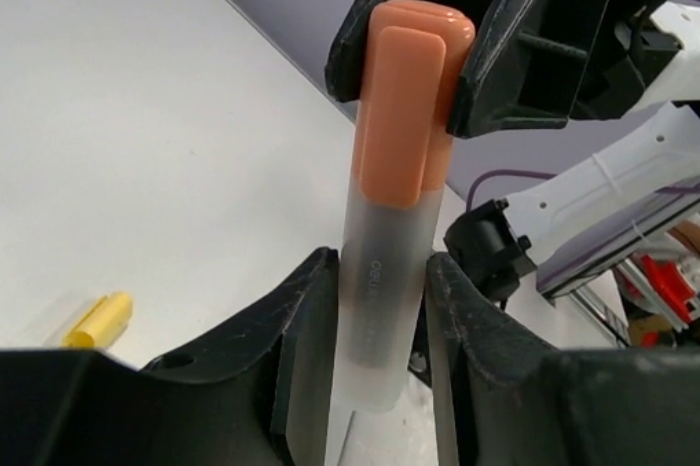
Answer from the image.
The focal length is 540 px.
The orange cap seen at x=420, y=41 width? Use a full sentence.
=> The orange cap seen at x=420, y=41 is approximately 2.0 centimetres in width.
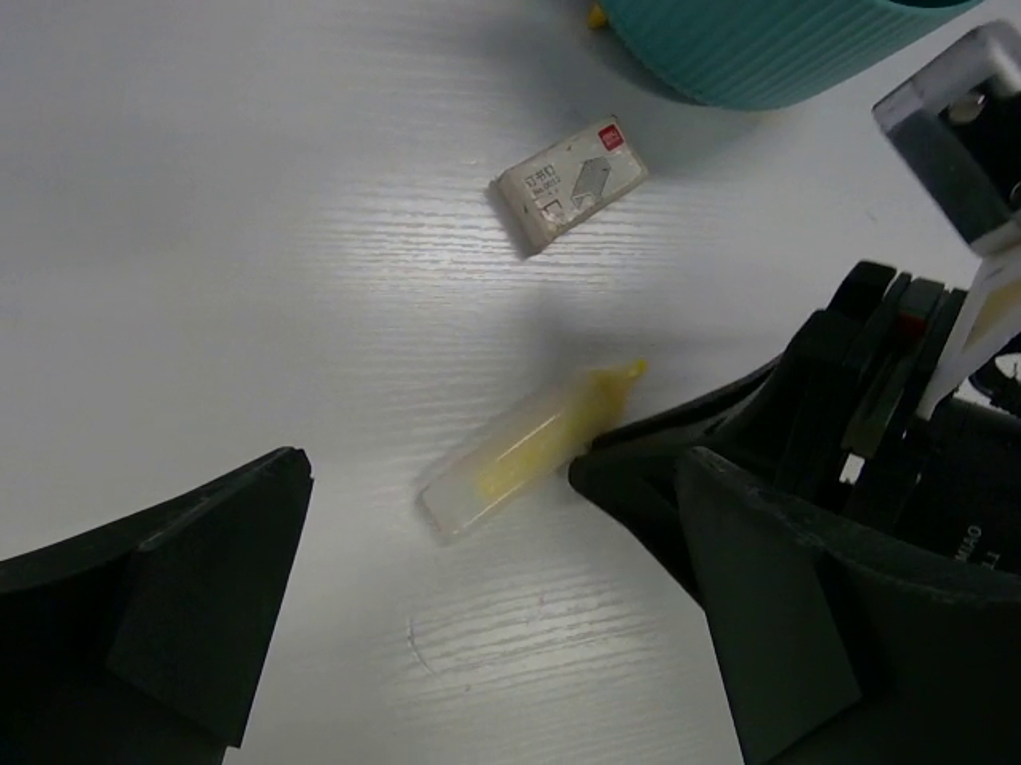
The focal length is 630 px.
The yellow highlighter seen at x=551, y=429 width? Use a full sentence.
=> The yellow highlighter seen at x=551, y=429 is approximately 2.8 centimetres in width.
